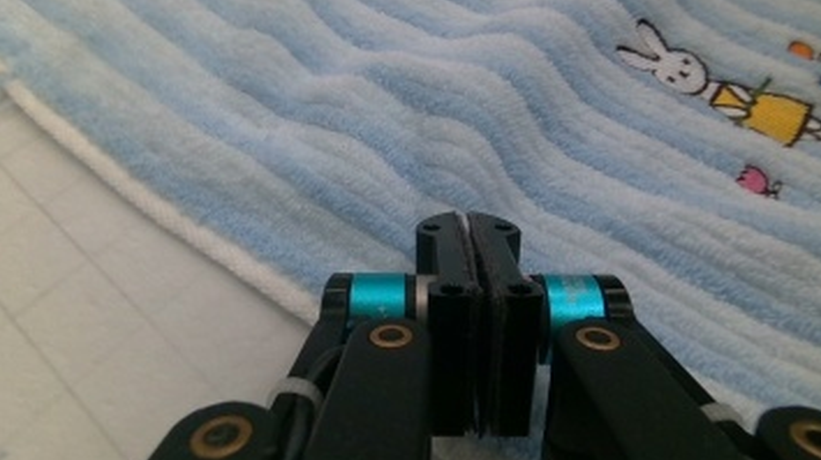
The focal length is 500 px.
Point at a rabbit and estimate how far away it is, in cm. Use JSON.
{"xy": [768, 112], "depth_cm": 14.9}
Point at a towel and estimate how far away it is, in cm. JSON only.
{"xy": [644, 102], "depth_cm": 15.1}
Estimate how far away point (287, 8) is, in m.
0.170
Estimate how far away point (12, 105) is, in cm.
14.8
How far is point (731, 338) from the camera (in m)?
0.111
